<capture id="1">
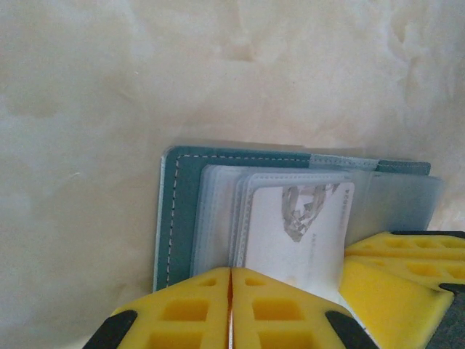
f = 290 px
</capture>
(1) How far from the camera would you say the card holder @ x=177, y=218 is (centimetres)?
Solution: ~8.5 cm.
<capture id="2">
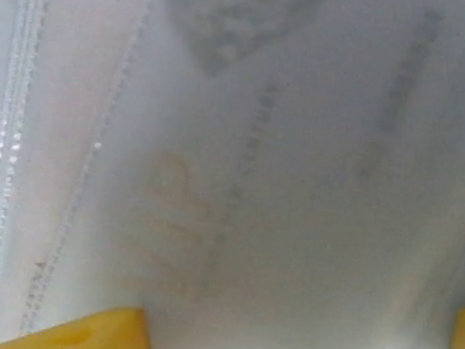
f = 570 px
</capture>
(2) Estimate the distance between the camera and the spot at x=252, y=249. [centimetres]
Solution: ~9.5 cm.
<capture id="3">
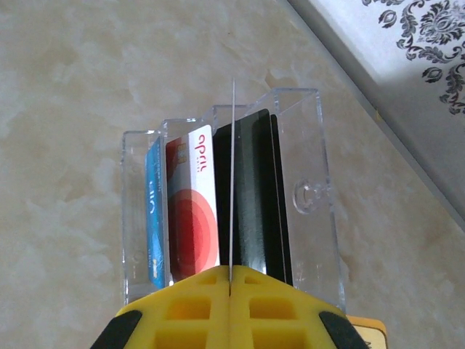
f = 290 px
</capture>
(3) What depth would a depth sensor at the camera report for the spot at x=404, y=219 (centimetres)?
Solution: ~25.6 cm.
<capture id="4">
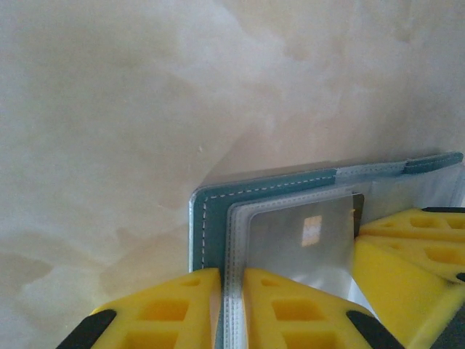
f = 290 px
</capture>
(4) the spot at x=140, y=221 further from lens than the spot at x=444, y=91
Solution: No.
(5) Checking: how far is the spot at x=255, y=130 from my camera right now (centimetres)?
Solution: ~8.7 cm.
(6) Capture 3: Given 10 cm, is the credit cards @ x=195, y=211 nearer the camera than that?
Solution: No.
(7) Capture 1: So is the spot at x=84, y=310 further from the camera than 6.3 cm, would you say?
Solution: Yes.
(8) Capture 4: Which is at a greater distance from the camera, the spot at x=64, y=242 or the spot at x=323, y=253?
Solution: The spot at x=323, y=253.
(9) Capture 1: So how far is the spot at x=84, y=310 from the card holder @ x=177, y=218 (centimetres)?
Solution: ~3.7 cm.
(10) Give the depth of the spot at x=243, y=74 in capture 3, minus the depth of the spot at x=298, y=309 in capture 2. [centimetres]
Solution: 14.5 cm.
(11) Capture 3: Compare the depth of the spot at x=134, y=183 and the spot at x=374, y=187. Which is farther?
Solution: The spot at x=374, y=187.
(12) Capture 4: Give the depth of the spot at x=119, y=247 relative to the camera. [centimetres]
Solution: ~7.5 cm.
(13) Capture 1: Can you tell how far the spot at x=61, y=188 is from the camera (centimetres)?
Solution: ~7.0 cm.
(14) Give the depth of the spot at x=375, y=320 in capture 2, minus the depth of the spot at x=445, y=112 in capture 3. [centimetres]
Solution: -14.9 cm.
